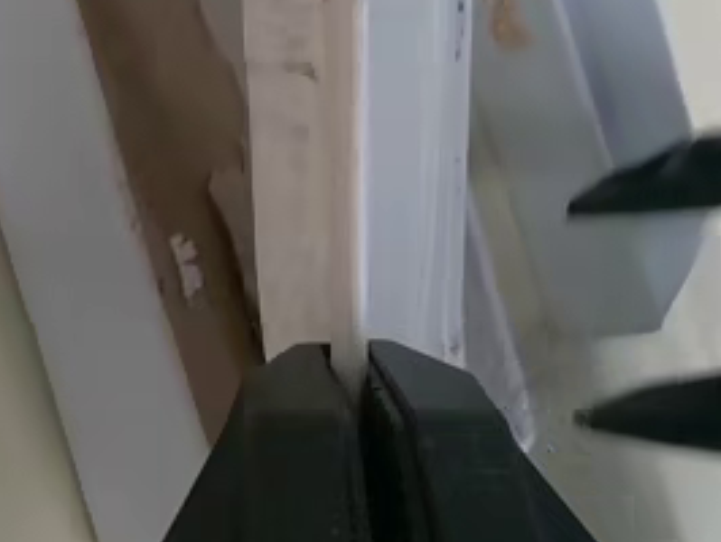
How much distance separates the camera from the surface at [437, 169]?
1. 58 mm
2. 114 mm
2.

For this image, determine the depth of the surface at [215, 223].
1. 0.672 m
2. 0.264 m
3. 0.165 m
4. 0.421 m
3.

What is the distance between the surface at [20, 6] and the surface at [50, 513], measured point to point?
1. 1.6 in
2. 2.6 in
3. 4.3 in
2.

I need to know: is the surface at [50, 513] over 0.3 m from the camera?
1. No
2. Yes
1.

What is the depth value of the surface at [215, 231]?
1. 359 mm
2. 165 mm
2.

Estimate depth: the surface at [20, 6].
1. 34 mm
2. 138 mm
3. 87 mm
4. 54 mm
2.

